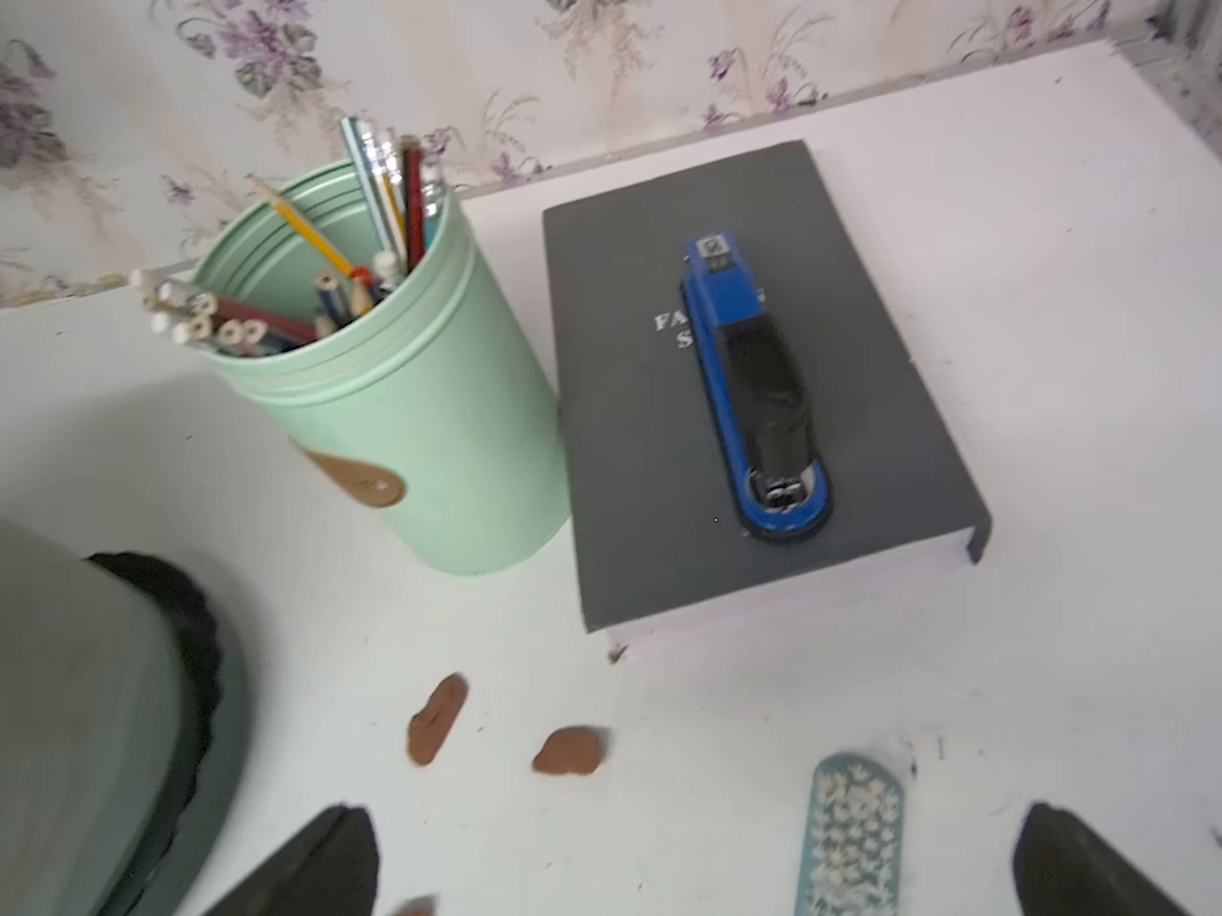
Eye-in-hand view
1. how wide would u say the matte book is
Answer in centimetres. Tell me briefly.
17.0 cm wide.
2. Guess how far the bristled brush is from the lens. Answer in centimetres. Tell me briefly.
Estimated at 25.2 cm.
3. How far is the matte book from where the picture was taken? Answer in centimetres. Tell me briefly.
32.0 cm or so.
